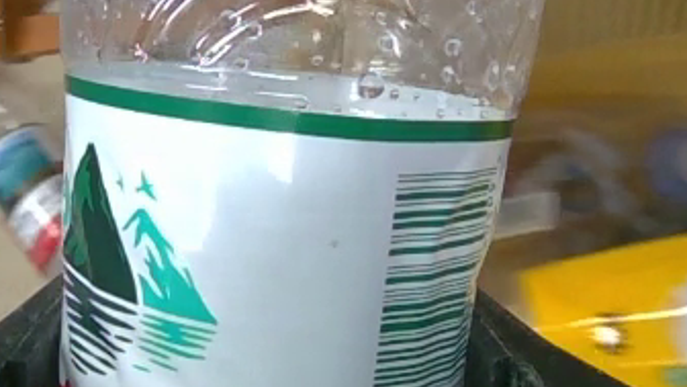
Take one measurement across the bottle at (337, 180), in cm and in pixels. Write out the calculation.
True span ≈ 5.0 cm
Edge pixels: (69, 175), (500, 184)
Apparent span = sqrt((500 - 69)^2 + (184 - 175)^2) = 431 px
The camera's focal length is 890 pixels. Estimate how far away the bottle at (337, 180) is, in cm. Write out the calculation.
Distance from the camera = focal length * true span / apparent span = 890 * 5.0 / 431 = 10.3 cm
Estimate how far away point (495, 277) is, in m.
0.273
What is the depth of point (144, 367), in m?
0.097
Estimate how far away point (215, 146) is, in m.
0.092
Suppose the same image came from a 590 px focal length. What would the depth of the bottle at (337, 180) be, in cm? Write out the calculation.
Distance from the camera = focal length * true span / apparent span = 590 * 5.0 / 431 = 6.8 cm
